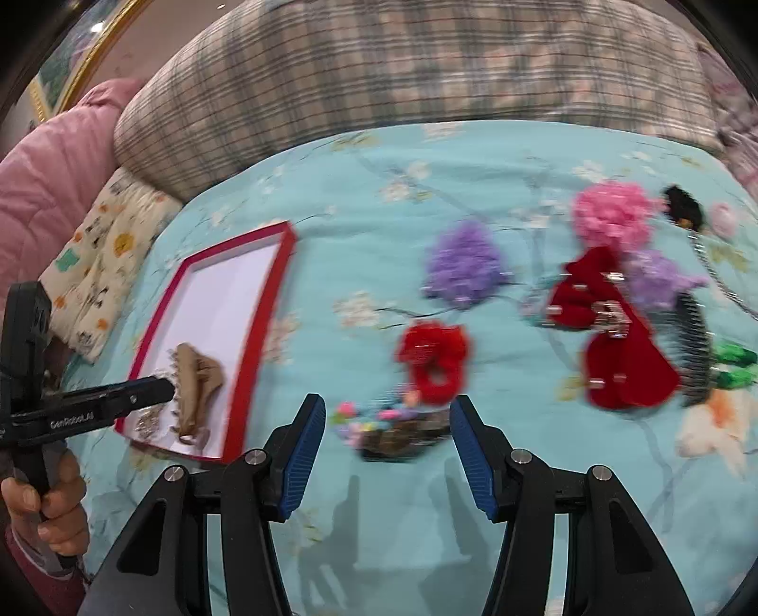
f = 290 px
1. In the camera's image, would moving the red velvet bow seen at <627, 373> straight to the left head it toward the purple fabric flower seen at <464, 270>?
Yes
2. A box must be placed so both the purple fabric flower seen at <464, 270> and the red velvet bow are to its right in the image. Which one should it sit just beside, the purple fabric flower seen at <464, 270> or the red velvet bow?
The purple fabric flower
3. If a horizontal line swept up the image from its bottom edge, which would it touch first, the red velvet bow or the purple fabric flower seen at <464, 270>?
The red velvet bow
